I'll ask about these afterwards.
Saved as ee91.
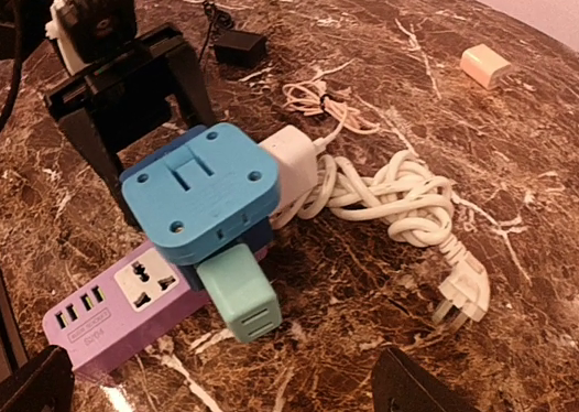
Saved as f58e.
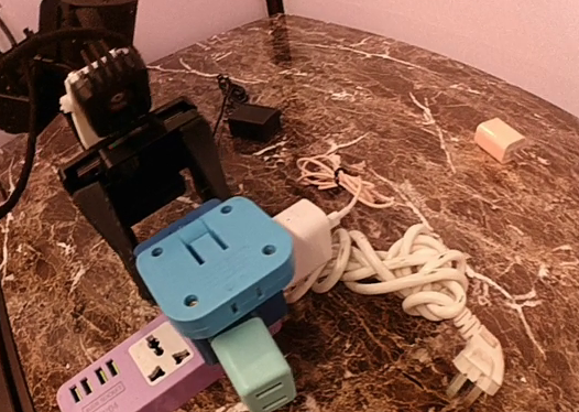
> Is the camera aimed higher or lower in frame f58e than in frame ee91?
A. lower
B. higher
B. higher
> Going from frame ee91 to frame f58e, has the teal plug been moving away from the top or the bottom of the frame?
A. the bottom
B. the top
B. the top
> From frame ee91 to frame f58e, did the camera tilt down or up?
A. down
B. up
B. up
